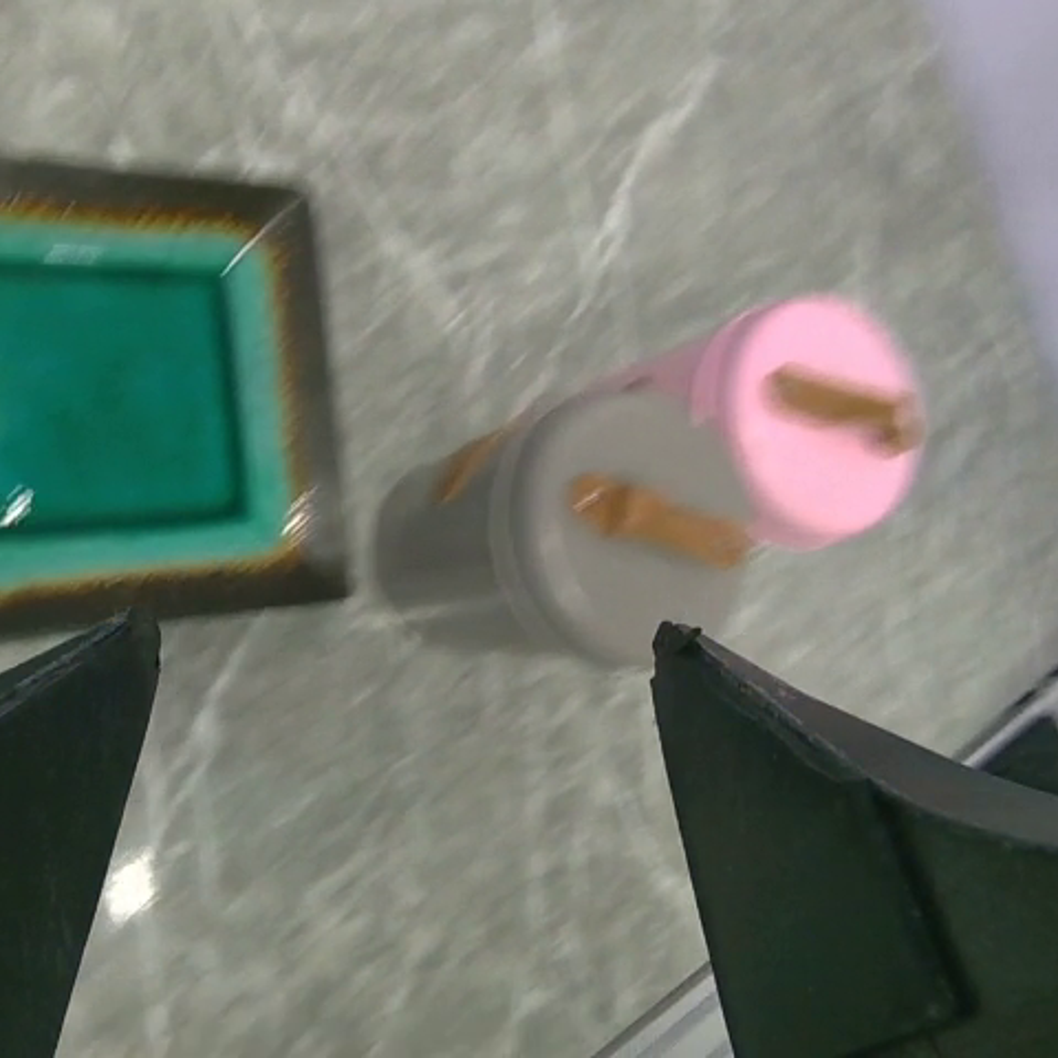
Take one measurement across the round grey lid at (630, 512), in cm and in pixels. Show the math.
Real size ≈ 10.0 cm
Edges: (630, 391), (630, 664)
Size in pixels = 664 - 391 = 273 px
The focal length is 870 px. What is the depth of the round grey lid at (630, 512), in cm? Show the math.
Distance from the camera = focal length * real size / size in pixels = 870 * 10.0 / 273 = 31.9 cm
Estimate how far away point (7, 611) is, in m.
0.354
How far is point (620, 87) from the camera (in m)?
0.540
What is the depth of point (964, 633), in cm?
62.8
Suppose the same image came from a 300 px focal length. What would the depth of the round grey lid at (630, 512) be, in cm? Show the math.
Distance from the camera = focal length * real size / size in pixels = 300 * 10.0 / 273 = 11.0 cm
